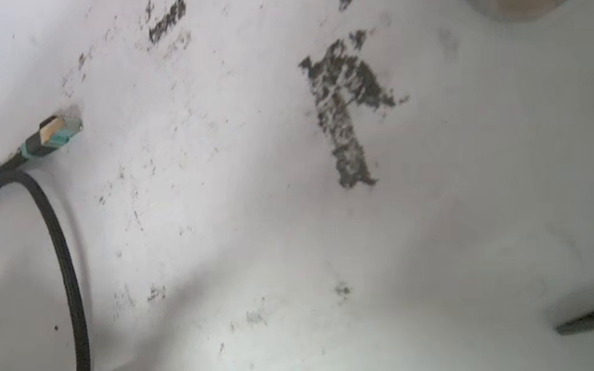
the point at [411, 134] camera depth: 13 cm.
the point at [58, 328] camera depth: 19 cm.
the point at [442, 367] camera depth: 12 cm.
